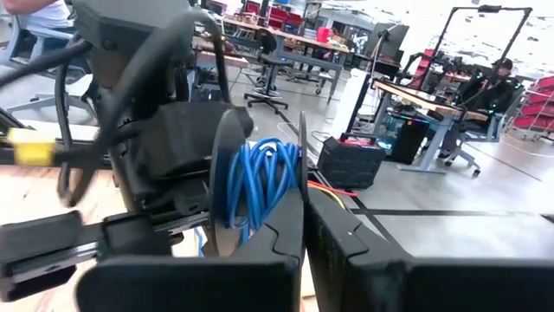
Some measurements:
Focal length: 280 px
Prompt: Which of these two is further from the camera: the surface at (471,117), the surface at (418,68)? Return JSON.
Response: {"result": "surface at (418,68)"}

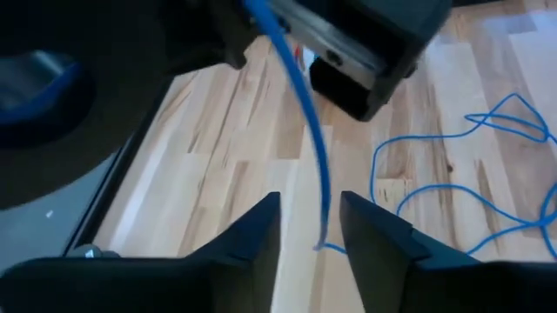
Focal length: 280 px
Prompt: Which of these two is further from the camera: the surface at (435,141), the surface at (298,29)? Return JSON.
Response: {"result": "surface at (435,141)"}

